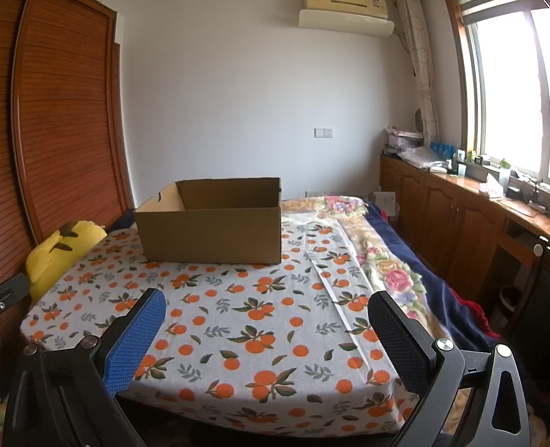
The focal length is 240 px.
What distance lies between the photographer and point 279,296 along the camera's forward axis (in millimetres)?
401

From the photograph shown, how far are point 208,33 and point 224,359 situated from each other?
241.1 cm

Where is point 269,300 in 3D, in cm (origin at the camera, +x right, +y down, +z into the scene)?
(-0.8, 12.8, 39.0)

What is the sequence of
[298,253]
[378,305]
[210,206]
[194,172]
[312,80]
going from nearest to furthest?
[378,305] < [298,253] < [210,206] < [312,80] < [194,172]

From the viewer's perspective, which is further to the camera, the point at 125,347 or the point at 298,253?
the point at 298,253

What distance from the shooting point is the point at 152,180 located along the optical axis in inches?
86.99

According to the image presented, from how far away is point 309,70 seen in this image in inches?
73.48

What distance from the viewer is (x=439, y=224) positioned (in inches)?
53.81

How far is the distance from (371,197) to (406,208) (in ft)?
1.407

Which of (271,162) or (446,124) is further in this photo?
(271,162)

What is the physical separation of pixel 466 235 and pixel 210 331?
142.2 cm

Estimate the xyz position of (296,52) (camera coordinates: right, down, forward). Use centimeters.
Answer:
(20.6, -152.9, 179.2)

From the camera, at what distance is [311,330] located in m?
0.327

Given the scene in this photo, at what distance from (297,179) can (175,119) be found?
1294mm

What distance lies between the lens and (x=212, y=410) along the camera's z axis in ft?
0.760

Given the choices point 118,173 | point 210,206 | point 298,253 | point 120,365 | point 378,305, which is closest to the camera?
point 120,365

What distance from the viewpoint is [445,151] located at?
1526mm

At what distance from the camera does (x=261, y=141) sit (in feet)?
6.956

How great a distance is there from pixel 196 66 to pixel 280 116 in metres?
0.923

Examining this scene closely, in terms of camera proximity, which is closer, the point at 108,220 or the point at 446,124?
the point at 108,220

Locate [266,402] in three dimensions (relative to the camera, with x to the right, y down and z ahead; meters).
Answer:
(-0.008, 0.206, 0.226)

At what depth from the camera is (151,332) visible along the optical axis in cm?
9.0

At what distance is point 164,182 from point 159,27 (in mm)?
1608
